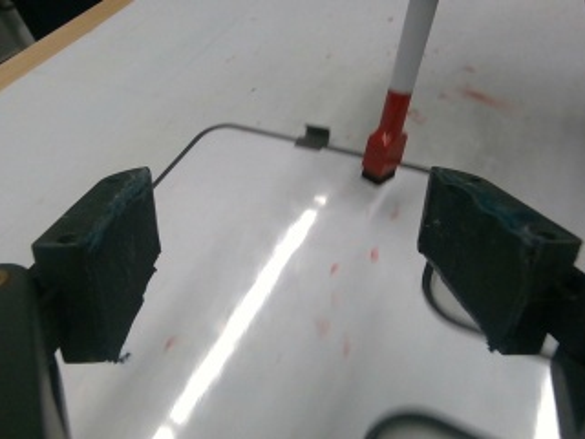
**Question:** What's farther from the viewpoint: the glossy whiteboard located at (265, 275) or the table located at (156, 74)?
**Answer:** the table

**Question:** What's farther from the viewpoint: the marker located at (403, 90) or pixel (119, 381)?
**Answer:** the marker located at (403, 90)

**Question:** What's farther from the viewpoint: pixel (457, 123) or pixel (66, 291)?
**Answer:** pixel (457, 123)

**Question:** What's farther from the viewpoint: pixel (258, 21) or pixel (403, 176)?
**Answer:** pixel (258, 21)

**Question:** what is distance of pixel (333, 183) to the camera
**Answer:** about 222 mm

